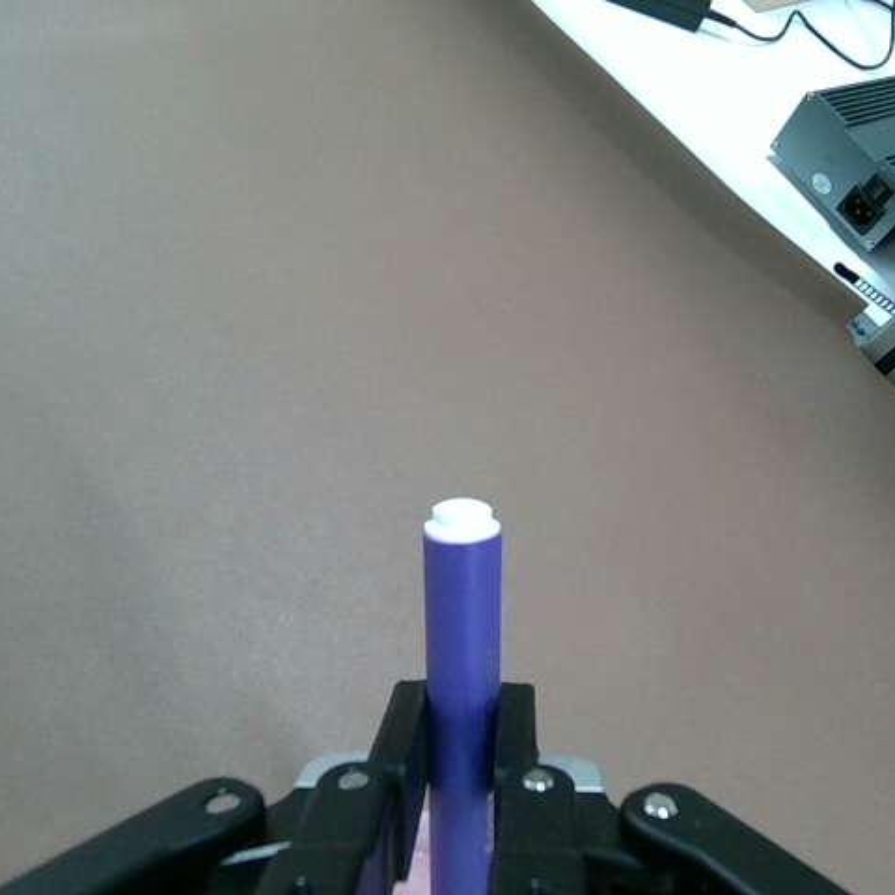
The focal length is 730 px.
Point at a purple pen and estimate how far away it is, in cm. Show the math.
Pixel: (463, 618)
Endpoints: (426, 696), (498, 696)
Apparent size = 498 − 426 = 72 px
Real size ≈ 1.5 cm
Depth = focal length × real size ÷ apparent size = 730 × 1.5 ÷ 72 = 15.2 cm
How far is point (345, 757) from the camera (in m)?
0.13
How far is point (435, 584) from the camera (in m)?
0.14
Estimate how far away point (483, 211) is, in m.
0.42
